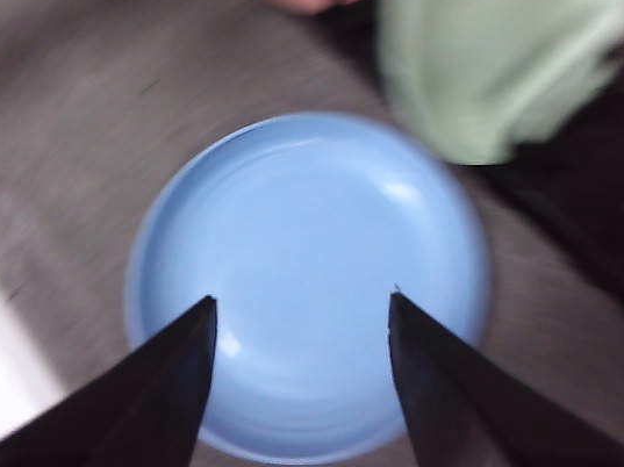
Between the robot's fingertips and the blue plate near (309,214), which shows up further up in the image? the blue plate near (309,214)
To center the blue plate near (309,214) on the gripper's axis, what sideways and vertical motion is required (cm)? right: 0.6 cm, down: 6.5 cm
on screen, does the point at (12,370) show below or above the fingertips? below
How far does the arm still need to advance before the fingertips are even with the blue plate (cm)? 20.0 cm
